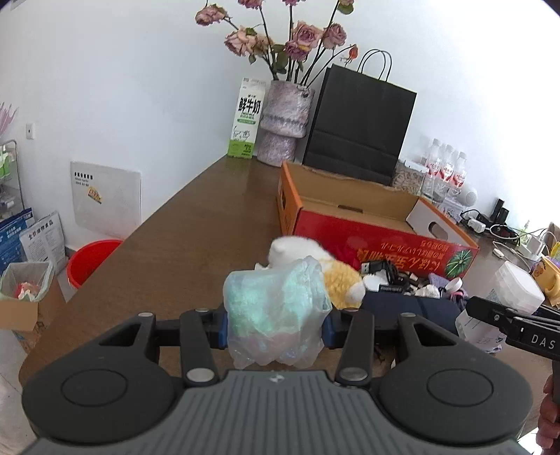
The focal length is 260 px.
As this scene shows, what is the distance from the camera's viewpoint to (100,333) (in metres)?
0.171

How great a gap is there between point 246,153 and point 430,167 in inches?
22.48

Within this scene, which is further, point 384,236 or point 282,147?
point 282,147

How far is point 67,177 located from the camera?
0.897 meters

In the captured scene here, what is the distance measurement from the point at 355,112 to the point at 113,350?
2.355ft

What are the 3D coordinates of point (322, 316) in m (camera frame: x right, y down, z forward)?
(0.020, 0.038, 0.114)

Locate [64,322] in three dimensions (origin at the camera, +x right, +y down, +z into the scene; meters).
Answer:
(-0.189, 0.078, 0.164)

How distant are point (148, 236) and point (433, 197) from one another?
71.5 cm

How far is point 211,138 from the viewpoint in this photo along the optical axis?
795 millimetres

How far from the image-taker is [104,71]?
2.235ft

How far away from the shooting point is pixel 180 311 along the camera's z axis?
0.220m

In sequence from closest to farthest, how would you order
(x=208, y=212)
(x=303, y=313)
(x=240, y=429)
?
(x=240, y=429) → (x=303, y=313) → (x=208, y=212)

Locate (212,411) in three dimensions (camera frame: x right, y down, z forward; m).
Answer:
(-0.014, 0.038, 0.045)

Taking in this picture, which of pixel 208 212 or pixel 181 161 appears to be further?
pixel 181 161

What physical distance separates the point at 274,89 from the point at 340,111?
0.184 metres

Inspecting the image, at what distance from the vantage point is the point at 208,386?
55 millimetres

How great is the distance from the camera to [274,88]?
2.022 ft

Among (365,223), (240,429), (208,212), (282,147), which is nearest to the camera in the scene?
(240,429)

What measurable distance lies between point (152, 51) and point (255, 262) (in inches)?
33.11

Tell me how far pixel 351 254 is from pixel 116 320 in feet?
0.893

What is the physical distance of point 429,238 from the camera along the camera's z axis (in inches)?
12.49

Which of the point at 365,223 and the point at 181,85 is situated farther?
the point at 181,85

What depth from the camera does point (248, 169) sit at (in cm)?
63.8
